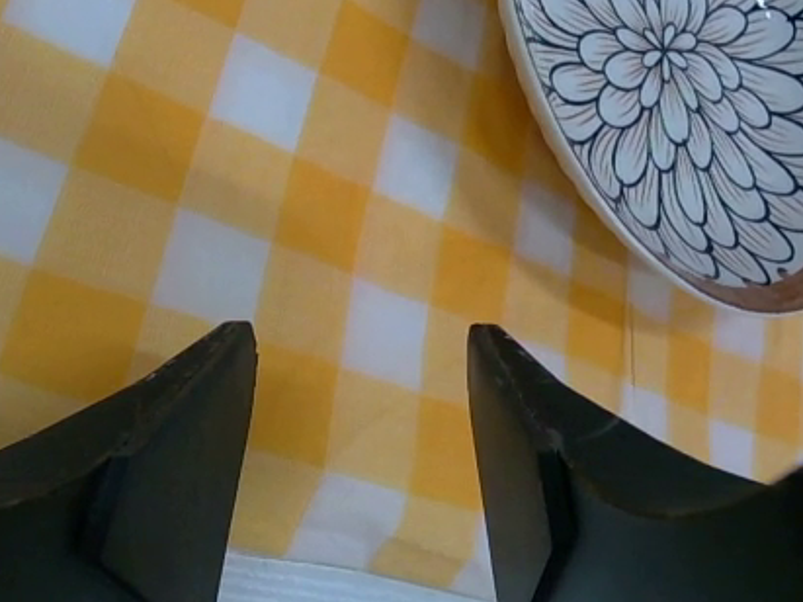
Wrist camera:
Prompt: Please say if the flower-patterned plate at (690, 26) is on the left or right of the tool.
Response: Right for the flower-patterned plate at (690, 26).

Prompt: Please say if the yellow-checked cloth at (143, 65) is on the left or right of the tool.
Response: Left for the yellow-checked cloth at (143, 65).

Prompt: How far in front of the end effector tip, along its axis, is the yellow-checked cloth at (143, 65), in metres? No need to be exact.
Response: It's 0.07 m.

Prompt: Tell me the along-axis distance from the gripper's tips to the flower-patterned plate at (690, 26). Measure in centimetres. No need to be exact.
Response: 17 cm more.

